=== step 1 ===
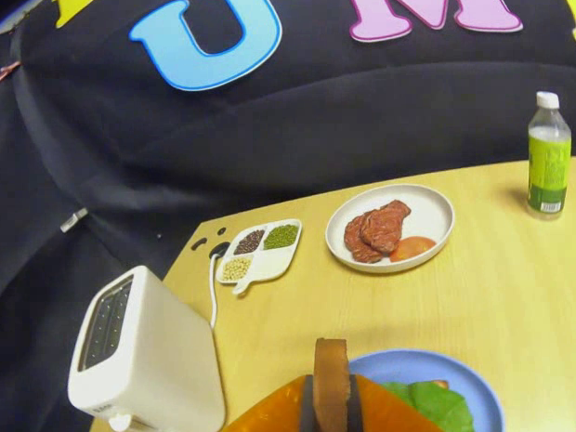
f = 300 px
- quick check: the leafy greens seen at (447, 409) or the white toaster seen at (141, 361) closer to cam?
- The leafy greens
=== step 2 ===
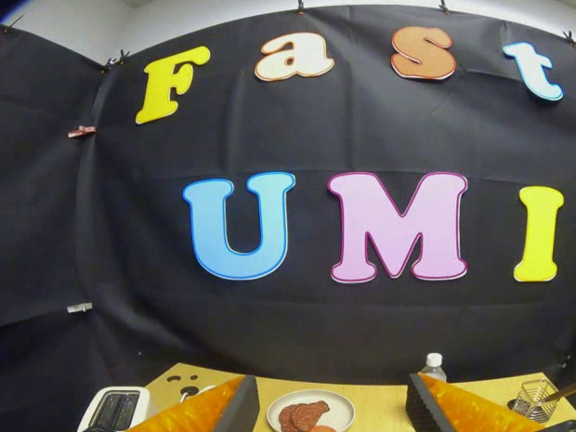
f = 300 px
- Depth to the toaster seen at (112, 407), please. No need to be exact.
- 39 cm
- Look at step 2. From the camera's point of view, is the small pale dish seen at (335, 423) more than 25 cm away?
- Yes
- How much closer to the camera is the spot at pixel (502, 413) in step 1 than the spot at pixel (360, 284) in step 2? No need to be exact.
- 60 cm
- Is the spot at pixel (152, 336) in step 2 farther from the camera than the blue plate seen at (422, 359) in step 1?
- Yes
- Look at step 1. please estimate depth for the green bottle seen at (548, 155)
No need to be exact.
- 28 cm
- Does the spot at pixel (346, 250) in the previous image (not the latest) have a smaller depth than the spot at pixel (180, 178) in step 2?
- Yes
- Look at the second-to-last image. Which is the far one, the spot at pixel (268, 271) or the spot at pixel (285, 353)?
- The spot at pixel (268, 271)
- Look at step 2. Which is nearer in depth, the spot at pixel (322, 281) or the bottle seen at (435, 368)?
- The bottle seen at (435, 368)
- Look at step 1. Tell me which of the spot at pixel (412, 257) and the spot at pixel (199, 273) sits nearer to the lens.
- The spot at pixel (412, 257)
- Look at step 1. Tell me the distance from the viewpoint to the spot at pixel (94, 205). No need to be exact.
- 88 cm
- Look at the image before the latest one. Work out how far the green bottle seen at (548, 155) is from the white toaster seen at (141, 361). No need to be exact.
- 53 cm
